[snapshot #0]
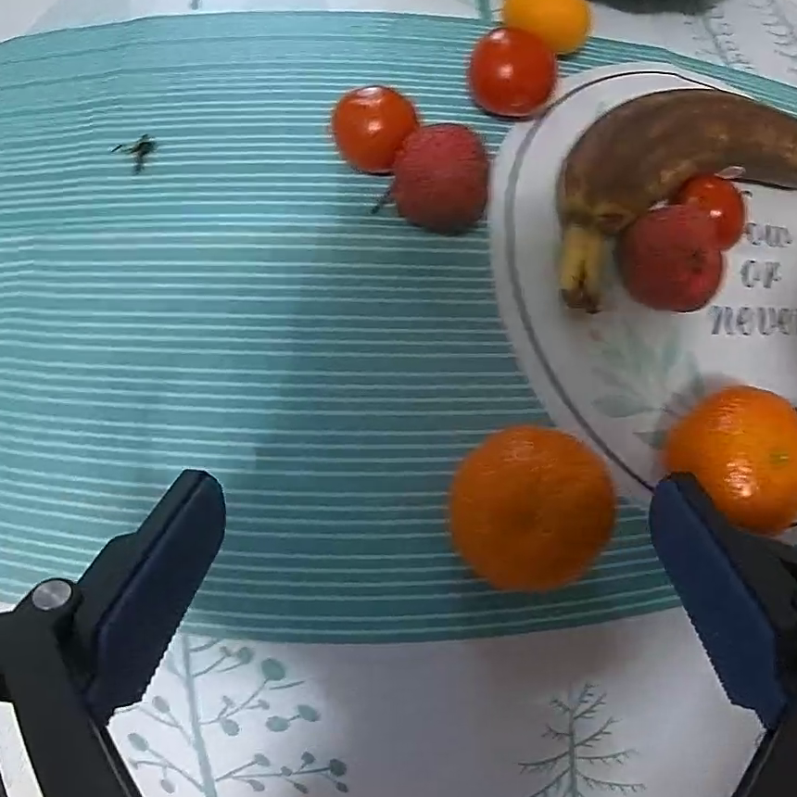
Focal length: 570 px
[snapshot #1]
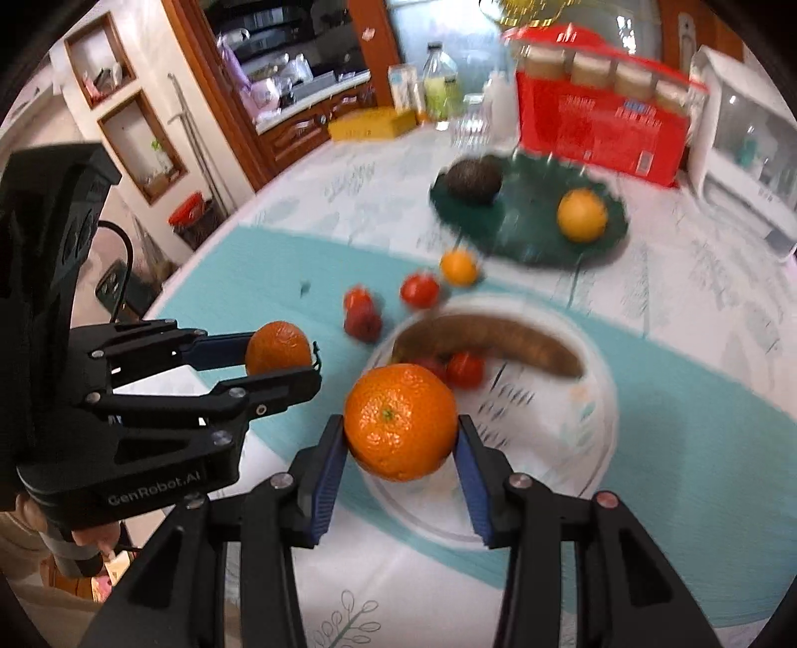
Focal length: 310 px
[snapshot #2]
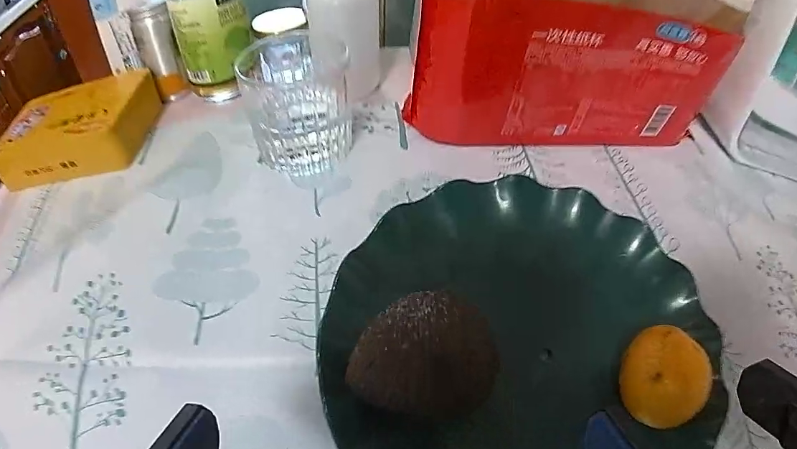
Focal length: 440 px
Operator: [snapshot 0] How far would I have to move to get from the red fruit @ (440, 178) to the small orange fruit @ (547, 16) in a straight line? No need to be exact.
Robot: It comes to 98mm.
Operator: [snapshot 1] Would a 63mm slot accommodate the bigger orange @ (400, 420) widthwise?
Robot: yes
